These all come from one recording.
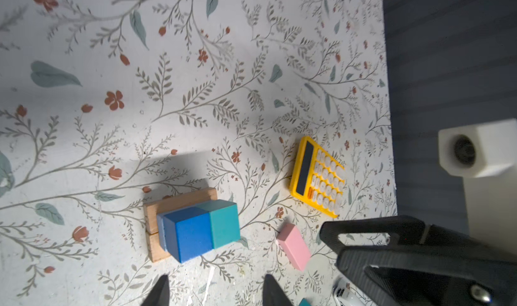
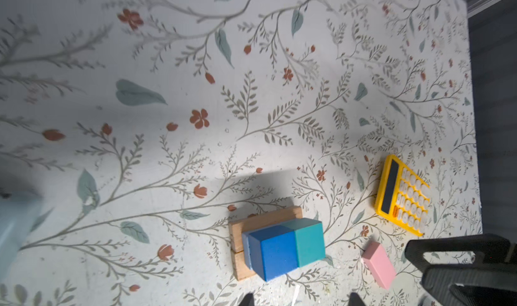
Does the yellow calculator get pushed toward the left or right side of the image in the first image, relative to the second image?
Left.
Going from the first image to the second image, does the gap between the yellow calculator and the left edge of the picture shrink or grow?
Grow.
